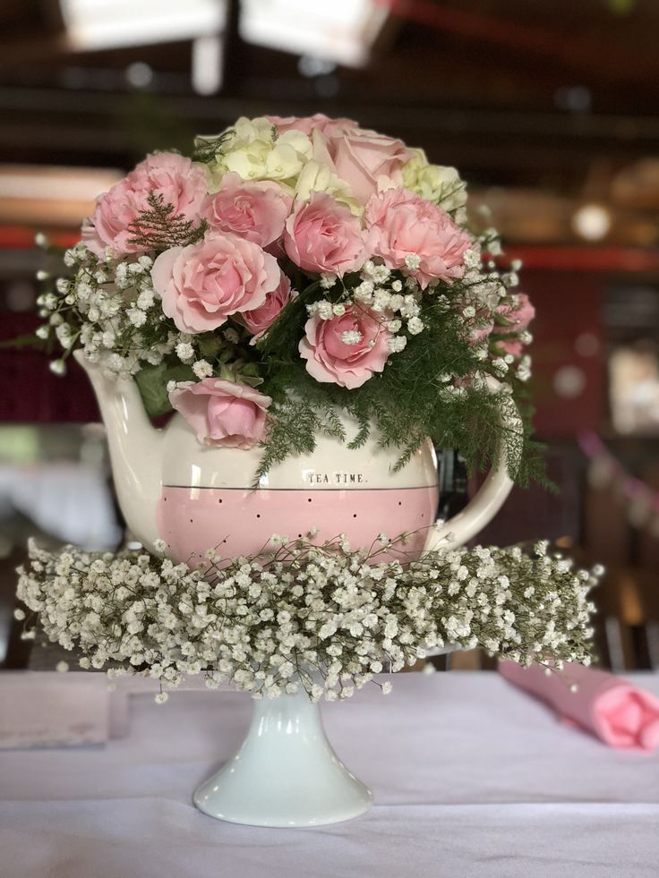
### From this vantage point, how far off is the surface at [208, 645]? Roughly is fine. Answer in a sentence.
The surface at [208, 645] sits 81 cm from the camera.

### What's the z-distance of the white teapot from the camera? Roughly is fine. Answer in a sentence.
The white teapot is at a depth of 86 cm.

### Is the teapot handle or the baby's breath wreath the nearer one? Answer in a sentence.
Between the teapot handle and the baby's breath wreath, the lens is nearest to the baby's breath wreath.

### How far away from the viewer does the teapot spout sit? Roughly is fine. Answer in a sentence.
Relative to the camera, the teapot spout sits at a depth of 91 cm.

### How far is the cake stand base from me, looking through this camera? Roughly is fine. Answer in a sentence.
In this image, the depth of the cake stand base is roughly 90 cm.

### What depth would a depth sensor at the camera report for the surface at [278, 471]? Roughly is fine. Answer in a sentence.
The surface at [278, 471] appears at a camera distance of 86 cm.

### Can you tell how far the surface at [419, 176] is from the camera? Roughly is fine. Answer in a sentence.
The scene depth at the surface at [419, 176] is 90 cm.

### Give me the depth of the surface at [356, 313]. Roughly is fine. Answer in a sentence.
In camera coordinates, the surface at [356, 313] has a depth of 84 cm.

